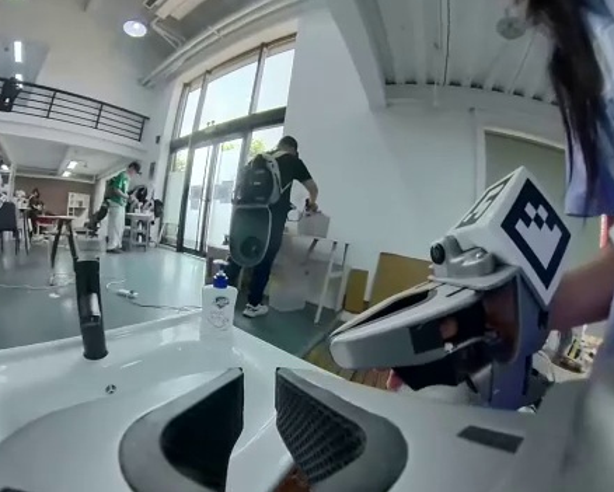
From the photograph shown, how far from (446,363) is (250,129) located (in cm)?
392.9

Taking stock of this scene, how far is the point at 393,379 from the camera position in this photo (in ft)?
0.52

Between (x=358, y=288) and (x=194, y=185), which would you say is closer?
(x=358, y=288)

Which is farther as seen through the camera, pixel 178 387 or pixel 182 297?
pixel 182 297

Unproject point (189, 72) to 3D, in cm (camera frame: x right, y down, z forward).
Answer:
(-250.1, -422.2, 377.3)

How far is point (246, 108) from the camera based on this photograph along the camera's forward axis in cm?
336.1

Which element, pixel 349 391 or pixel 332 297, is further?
pixel 332 297

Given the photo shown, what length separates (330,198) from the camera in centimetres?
252.1

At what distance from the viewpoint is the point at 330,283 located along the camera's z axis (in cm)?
227.4

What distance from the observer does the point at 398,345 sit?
0.12m

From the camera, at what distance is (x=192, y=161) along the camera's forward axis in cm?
391.1

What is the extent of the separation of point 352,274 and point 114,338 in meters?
2.28

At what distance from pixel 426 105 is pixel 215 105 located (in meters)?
3.77

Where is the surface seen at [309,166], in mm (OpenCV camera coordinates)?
(47, -1002, 2626)

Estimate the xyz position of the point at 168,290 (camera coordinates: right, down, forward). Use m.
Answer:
(-1.390, 0.450, 1.822)

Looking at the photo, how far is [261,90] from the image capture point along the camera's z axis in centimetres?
324.8

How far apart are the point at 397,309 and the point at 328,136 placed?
273.1 centimetres

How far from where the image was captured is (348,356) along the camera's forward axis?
0.448ft

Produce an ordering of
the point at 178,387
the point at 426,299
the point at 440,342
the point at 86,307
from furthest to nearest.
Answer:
the point at 86,307 → the point at 426,299 → the point at 440,342 → the point at 178,387

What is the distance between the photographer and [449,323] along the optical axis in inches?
4.71

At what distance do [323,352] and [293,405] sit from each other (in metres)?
1.61

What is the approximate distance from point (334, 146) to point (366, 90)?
724mm

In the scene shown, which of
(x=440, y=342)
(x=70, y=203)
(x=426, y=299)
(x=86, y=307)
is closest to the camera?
(x=440, y=342)
